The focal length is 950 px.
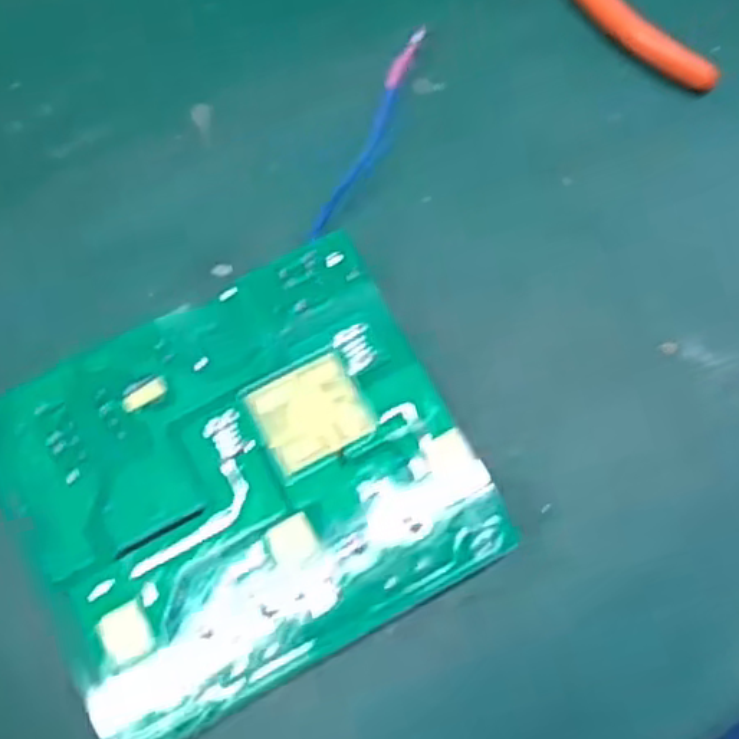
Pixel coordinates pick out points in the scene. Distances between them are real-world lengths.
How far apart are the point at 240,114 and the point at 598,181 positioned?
0.130 m

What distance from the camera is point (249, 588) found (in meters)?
0.281

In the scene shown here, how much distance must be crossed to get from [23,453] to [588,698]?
189mm

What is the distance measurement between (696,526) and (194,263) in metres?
0.190

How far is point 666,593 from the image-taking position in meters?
0.305

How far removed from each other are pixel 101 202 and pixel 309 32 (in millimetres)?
98

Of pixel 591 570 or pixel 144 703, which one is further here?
pixel 591 570

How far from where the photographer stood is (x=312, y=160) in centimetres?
34.0

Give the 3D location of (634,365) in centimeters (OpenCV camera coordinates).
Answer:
(9.0, -0.1, 32.3)

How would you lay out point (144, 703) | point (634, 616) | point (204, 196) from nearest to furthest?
point (144, 703) < point (634, 616) < point (204, 196)

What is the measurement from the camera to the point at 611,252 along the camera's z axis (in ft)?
1.096

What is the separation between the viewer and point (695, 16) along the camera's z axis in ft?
1.189

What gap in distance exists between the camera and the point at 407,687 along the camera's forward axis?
295 millimetres

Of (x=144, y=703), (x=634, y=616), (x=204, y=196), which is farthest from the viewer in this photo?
(x=204, y=196)

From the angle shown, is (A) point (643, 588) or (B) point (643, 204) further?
(B) point (643, 204)

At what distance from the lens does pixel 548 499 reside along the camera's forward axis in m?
0.312

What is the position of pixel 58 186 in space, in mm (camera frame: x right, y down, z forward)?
(-107, -63, 330)

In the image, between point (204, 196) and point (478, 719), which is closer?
point (478, 719)

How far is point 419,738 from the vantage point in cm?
29.2

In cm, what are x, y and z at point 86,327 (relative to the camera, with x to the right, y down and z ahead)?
(-9.5, -1.4, 32.2)

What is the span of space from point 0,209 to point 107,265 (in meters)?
0.040

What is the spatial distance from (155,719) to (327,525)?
73mm

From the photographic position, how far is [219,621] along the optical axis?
27.8 cm
